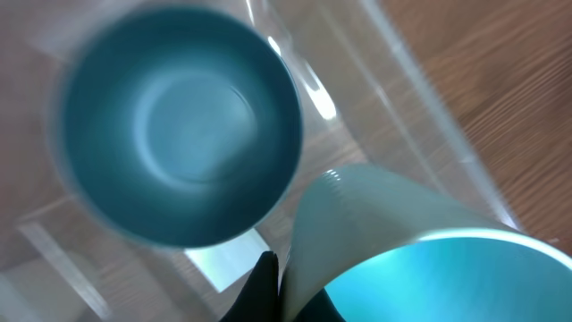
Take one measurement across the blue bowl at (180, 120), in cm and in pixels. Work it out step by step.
True size: about 16.7 cm
Edge pixels: (65, 92), (298, 160)
Apparent size = sqrt((298 - 65)^2 + (160 - 92)^2) = 243 px
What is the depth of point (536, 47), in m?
0.309
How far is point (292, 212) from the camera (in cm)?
30.4
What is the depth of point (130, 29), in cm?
19.9
